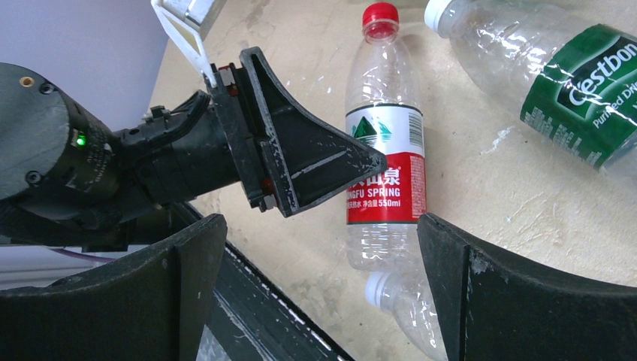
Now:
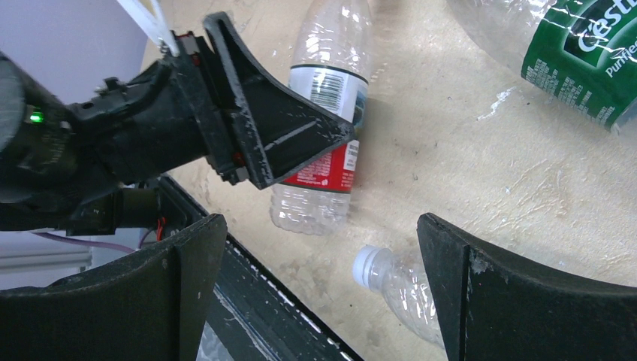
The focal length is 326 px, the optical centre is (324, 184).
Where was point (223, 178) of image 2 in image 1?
[251, 205]
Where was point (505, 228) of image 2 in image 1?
hidden
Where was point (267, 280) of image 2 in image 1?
[277, 298]
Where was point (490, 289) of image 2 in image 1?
on the gripper
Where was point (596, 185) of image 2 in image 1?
[587, 217]
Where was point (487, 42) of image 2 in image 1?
[489, 87]
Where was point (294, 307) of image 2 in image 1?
[304, 325]
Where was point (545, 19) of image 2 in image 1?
[542, 74]
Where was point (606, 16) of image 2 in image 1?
[592, 77]
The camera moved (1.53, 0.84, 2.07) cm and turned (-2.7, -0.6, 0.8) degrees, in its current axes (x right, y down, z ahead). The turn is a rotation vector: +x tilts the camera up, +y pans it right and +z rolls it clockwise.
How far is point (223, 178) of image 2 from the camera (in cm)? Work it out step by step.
Same point in image 1: (251, 205)
Lens distortion: small
With the camera's turn undone = (251, 205) rotated by (2.7, 0.6, -0.8) degrees = (255, 191)
Disparity in x = 255 - 223 = 32 px
Pixels from centre = 255 - 324 = -69 px
Depth = (focal length * move right - pixels from centre * move ahead) / disparity = (326 * 1.53 - (-69) * 2.07) / 32 = (498.78 - (-142.83)) / 32 = 641.61 / 32 = 20.1 cm
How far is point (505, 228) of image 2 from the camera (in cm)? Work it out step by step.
Same point in image 1: hidden, so can't triangulate
Depth: about 21.4 cm
